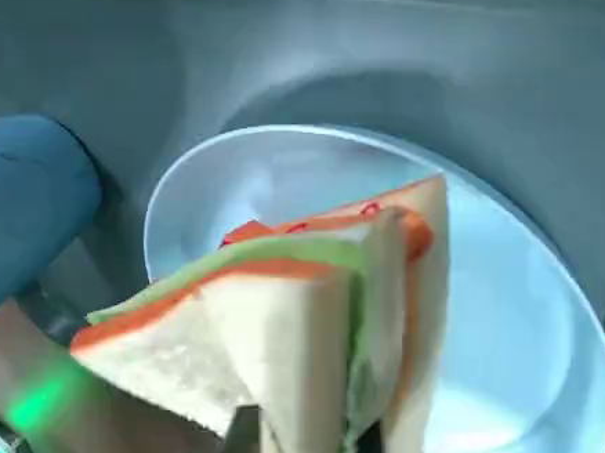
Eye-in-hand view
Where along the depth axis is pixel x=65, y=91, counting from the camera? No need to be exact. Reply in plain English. About 23 cm.
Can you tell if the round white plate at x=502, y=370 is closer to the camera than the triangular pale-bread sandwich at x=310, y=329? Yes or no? no
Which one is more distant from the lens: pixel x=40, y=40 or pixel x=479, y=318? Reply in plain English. Pixel x=40, y=40 is more distant.
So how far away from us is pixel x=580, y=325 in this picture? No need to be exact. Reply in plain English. 15 cm.
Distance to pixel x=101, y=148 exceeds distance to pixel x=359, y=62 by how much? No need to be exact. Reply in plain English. Around 8 cm, I think.
